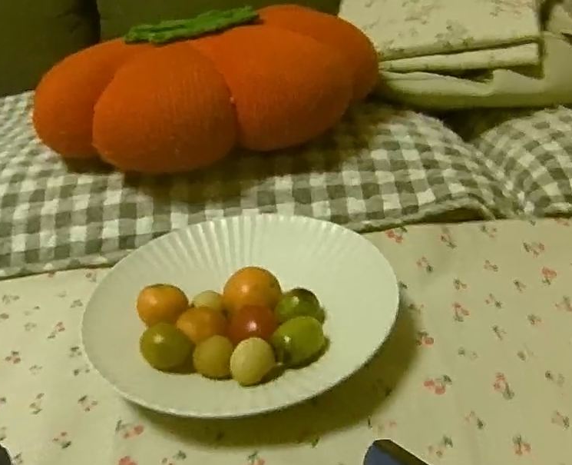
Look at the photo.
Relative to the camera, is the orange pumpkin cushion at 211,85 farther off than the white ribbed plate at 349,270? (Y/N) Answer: Y.
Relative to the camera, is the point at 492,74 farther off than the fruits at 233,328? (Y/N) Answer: Y.
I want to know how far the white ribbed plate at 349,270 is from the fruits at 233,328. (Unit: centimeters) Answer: 9.4 cm.
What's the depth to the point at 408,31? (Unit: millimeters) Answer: 662 mm.
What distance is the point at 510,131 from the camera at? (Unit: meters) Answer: 0.594 m.
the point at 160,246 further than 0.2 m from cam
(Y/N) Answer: Y.
